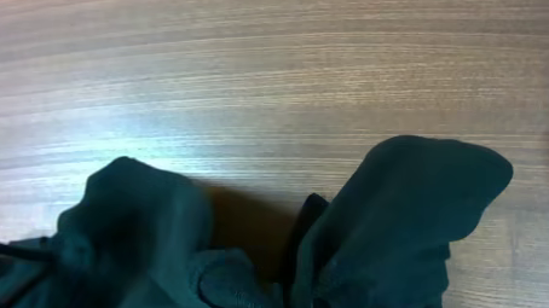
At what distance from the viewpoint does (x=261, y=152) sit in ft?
1.307

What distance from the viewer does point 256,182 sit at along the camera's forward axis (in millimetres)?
393

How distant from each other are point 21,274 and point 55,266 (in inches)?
1.08

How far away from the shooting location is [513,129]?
1.110 feet

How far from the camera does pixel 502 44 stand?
1.171ft

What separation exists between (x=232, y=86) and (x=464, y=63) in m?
0.232

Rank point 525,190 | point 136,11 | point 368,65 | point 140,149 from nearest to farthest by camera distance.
point 525,190 < point 368,65 < point 140,149 < point 136,11

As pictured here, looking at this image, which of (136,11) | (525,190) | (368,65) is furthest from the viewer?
(136,11)

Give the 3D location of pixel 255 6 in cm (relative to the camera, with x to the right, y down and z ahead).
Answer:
(-1.9, -16.0, 43.6)

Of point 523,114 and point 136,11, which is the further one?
point 136,11

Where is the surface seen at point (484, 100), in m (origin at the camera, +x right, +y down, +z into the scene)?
(0.193, -0.049, 0.350)

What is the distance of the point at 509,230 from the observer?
0.322m

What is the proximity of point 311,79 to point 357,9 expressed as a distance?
8.7cm

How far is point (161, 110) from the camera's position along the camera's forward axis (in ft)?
1.445

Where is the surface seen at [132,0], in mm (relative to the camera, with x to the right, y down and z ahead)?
(-168, -182, 484)

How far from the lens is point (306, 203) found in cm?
37.0

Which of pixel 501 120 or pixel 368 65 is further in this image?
pixel 368 65

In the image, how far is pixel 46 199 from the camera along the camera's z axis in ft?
1.497

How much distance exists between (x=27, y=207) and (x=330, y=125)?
35.8 centimetres

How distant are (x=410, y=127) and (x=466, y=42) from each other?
9.8 centimetres

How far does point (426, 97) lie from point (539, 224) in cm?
14.9

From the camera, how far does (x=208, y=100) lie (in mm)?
427

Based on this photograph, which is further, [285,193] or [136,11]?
[136,11]
